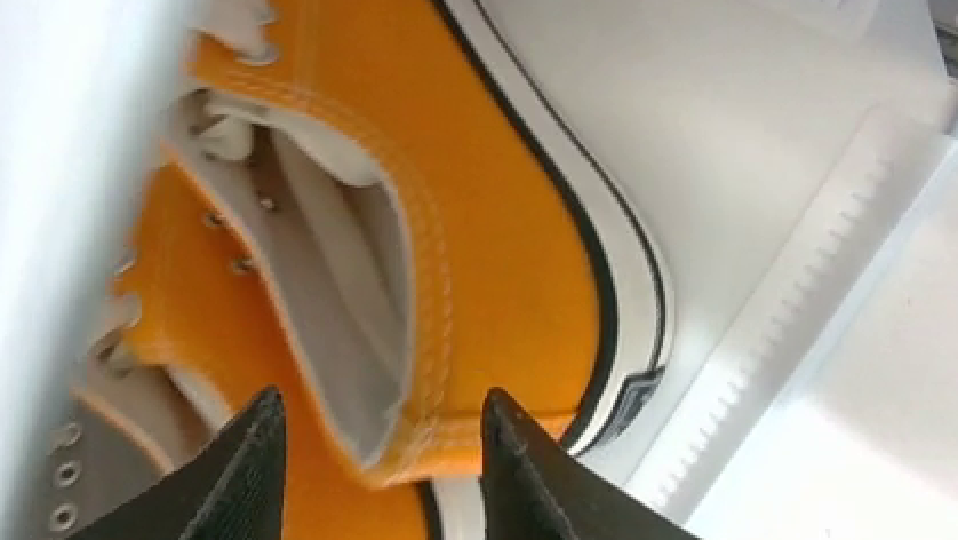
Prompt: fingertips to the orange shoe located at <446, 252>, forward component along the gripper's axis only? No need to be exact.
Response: 3 centimeters

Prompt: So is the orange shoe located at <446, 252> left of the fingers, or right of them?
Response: right

